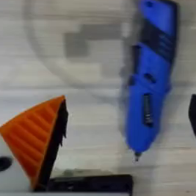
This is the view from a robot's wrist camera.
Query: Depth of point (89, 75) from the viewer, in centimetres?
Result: 35.1 cm
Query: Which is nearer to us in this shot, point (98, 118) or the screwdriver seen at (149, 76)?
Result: The screwdriver seen at (149, 76)
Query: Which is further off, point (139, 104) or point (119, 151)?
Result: Point (119, 151)
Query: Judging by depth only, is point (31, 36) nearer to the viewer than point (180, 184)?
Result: Yes
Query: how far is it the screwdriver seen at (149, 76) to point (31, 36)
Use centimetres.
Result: 14.7 cm
